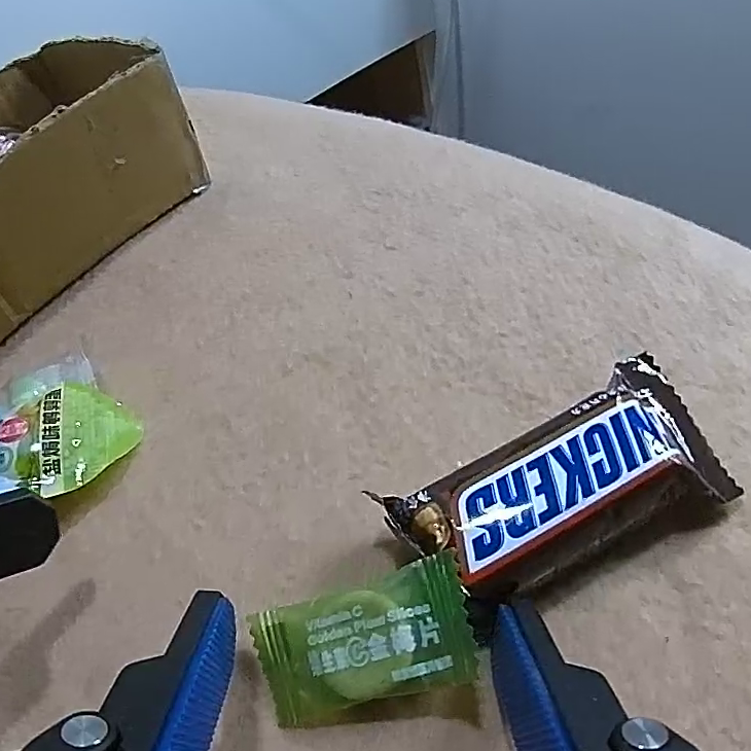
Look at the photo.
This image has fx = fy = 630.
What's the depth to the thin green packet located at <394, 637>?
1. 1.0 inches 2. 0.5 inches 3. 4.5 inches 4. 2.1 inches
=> 3
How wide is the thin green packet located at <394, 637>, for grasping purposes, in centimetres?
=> 2.2 centimetres
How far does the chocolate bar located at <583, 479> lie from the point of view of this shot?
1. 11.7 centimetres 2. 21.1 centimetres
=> 1
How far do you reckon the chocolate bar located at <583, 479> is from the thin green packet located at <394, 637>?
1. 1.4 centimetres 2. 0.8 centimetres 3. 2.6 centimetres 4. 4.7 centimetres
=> 4
